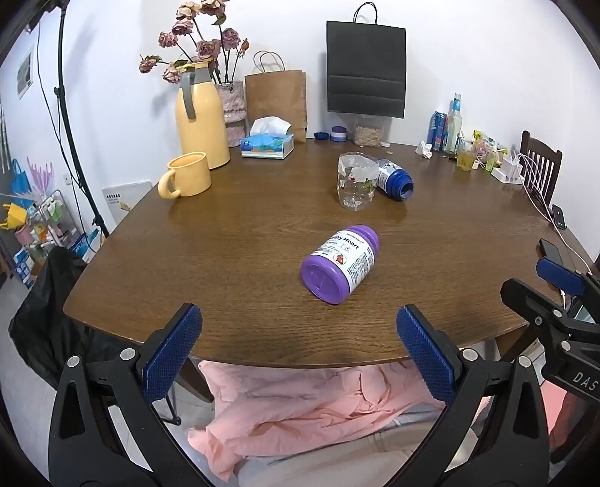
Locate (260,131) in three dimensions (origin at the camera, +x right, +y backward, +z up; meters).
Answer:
(-0.112, -0.633, 0.319)

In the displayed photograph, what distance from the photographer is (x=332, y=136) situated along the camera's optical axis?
0.774 m

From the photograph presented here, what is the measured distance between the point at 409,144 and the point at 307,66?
0.502m

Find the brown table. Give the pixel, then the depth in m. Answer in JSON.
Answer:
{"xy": [233, 240], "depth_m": 0.356}

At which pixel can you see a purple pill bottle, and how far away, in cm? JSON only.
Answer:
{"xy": [340, 263], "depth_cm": 23.4}

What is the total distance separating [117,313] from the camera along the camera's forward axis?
237mm

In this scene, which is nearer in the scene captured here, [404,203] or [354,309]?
[354,309]

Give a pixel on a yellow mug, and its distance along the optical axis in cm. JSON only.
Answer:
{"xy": [186, 175], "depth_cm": 44.5}

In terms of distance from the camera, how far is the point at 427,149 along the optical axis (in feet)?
2.192

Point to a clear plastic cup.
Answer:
(356, 184)

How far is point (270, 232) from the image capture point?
1.219ft

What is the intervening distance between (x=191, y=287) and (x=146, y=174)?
37.44 inches

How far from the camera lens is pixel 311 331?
0.236m

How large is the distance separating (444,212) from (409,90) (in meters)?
0.569

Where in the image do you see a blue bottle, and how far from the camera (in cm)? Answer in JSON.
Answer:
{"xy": [394, 180], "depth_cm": 41.7}

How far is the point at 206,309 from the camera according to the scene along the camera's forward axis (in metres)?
0.256

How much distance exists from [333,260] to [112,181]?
130.8 cm

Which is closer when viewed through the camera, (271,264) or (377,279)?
(377,279)

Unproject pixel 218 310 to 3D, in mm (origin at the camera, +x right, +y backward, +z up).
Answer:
(-96, -256, -87)

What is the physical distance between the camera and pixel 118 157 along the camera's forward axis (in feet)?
2.806

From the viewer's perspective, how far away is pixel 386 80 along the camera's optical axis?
21.76 inches

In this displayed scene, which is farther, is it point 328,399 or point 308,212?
point 308,212
